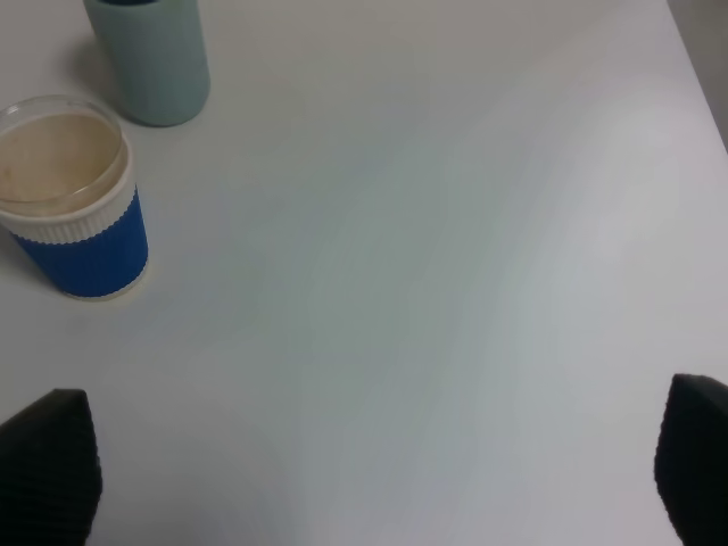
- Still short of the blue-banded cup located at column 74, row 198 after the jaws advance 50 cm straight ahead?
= No
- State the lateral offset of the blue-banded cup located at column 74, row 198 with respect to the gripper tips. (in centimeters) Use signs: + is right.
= -13.3
